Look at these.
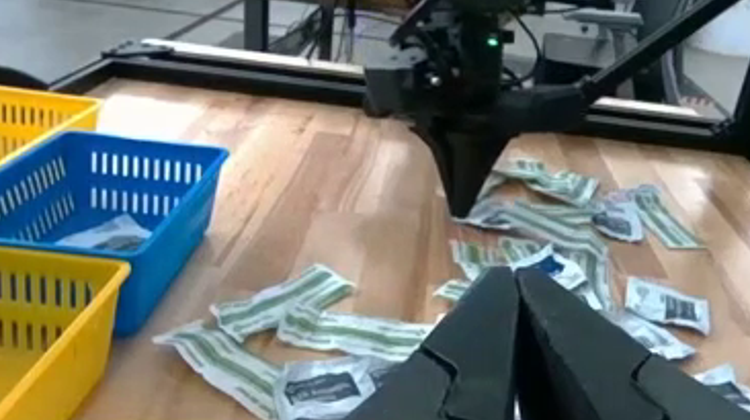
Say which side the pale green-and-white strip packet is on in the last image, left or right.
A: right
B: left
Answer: B: left
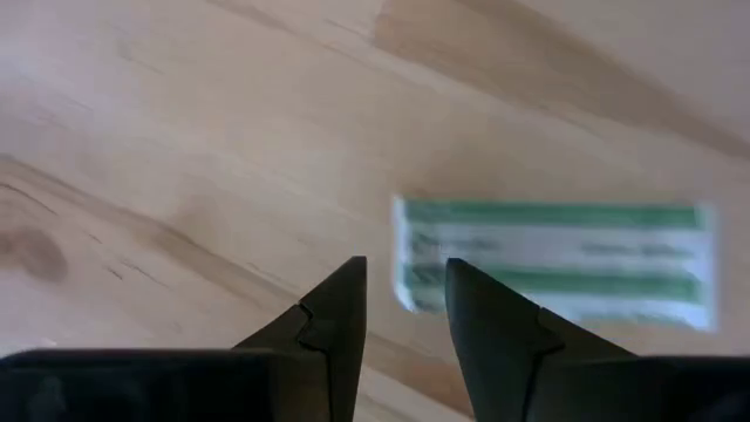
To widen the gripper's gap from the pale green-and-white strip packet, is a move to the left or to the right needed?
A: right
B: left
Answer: B: left
